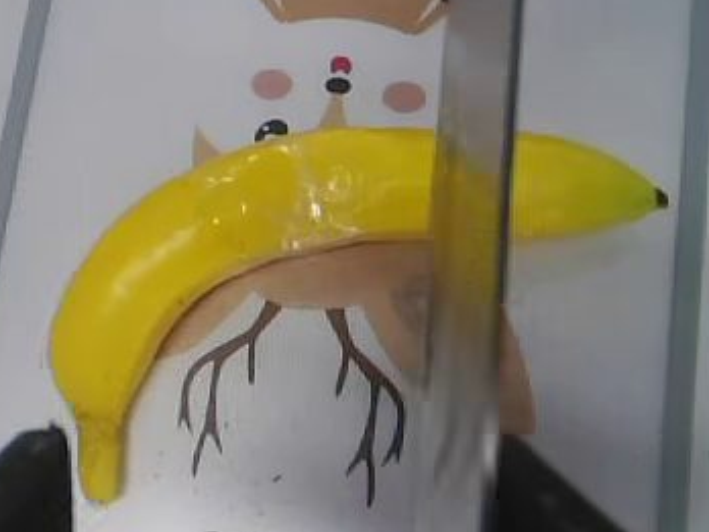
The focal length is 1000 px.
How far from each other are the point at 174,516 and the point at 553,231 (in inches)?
5.49

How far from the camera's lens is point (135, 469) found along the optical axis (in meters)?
0.30

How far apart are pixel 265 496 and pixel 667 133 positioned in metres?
0.17

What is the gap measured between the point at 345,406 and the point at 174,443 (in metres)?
0.05

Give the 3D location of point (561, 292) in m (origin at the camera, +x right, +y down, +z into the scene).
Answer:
(0.061, 0.008, 0.310)

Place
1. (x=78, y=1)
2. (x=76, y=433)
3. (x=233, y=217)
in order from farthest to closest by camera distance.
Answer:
(x=78, y=1), (x=76, y=433), (x=233, y=217)

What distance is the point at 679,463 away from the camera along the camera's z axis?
0.30m

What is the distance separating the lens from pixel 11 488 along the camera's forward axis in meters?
0.10

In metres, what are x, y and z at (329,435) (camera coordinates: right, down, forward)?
(-0.008, 0.051, 0.303)

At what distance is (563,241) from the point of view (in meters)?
0.31

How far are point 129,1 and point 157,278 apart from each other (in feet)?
0.35

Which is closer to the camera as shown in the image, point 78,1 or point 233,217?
point 233,217

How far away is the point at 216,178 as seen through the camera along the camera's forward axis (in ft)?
0.93

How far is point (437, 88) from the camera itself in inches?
12.68

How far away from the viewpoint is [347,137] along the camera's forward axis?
0.29 meters

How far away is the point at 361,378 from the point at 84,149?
0.12m

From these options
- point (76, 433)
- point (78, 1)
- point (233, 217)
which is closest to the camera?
point (233, 217)

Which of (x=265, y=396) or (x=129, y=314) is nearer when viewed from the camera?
(x=129, y=314)

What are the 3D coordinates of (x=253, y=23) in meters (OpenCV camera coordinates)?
(-0.033, -0.080, 0.328)

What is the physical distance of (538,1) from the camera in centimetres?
32.8

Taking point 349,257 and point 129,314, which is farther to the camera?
point 349,257

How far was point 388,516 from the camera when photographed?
0.30m

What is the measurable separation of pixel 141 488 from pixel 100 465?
1.6cm
